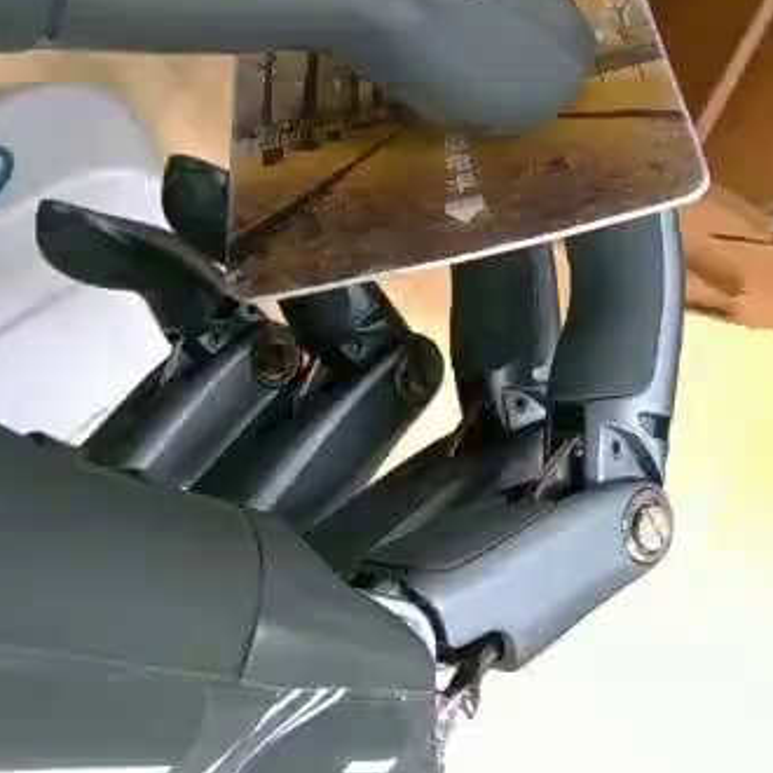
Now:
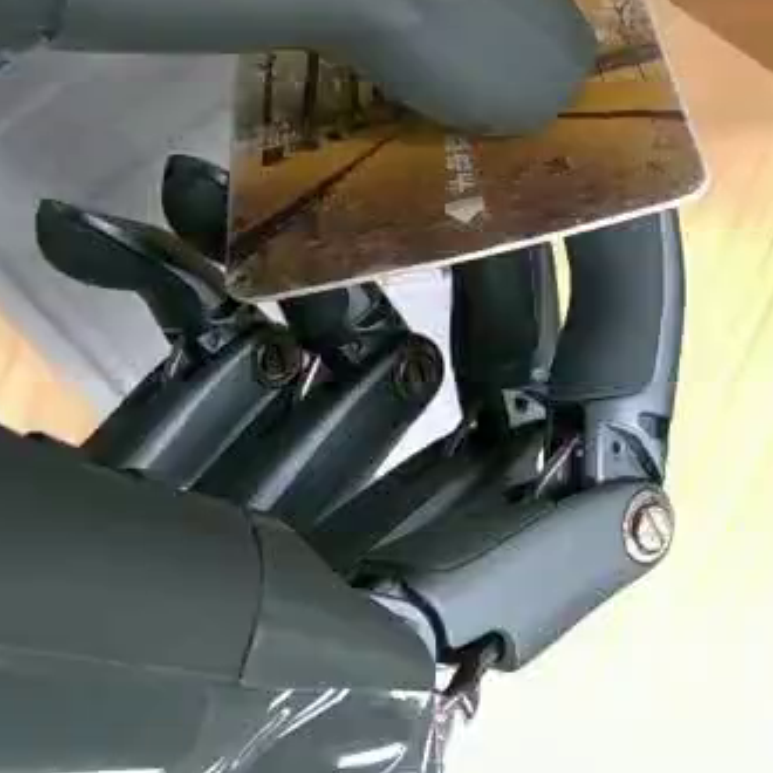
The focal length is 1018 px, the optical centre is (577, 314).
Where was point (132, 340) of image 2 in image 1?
out of view
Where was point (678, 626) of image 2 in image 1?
[490, 770]
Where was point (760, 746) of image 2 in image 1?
out of view
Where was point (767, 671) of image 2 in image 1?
out of view
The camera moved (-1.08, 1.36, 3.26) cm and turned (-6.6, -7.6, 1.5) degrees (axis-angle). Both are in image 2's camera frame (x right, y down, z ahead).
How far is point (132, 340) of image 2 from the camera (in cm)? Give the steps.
Same point in image 1: out of view, so can't triangulate
Depth: about 21.1 cm
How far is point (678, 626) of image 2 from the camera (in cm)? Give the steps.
Same point in image 1: (490, 770)
Lens distortion: small
Without the rotation = (490, 770) rotated by (6.6, 7.6, -1.5) degrees = (636, 635)
Parallax in x = 636 - 678 = -42 px
Pixels from centre = 636 - 577 = 59 px
Depth = (focal length * move right - pixels from centre * move ahead) / parallax = (1018 * (-1.08) - 59 * 3.26) / (-42) = (-1099.44 - 192.34) / (-42) = -1291.78 / (-42) = 30.8 cm
